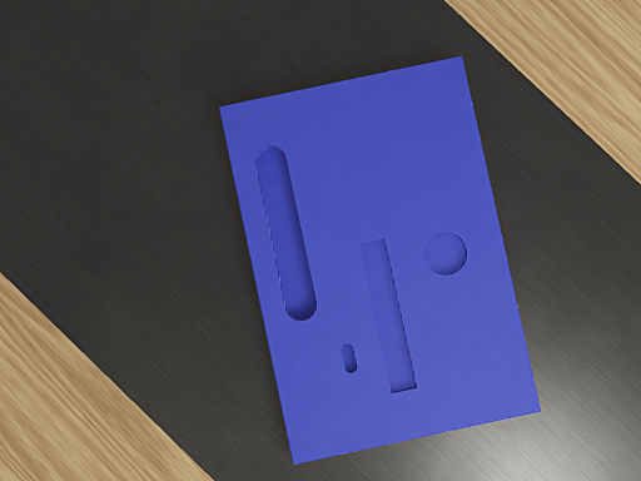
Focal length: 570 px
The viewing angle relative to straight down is 2°.
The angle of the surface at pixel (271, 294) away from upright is 90°.
